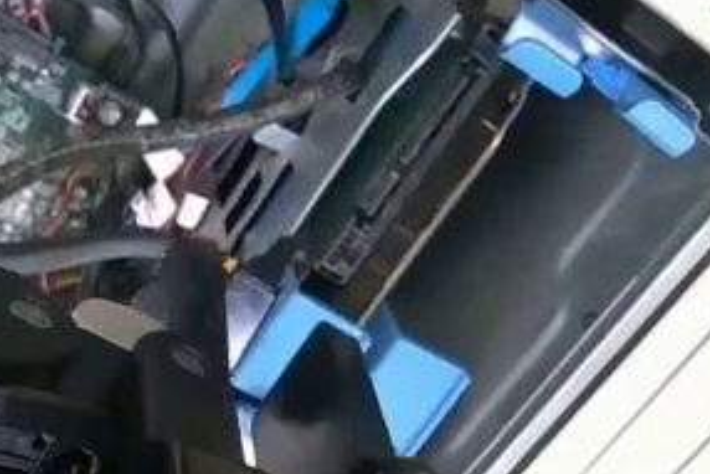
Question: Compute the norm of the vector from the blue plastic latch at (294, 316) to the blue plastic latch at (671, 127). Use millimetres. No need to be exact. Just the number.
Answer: 86

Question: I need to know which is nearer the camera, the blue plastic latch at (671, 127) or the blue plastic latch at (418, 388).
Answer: blue plastic latch at (671, 127)

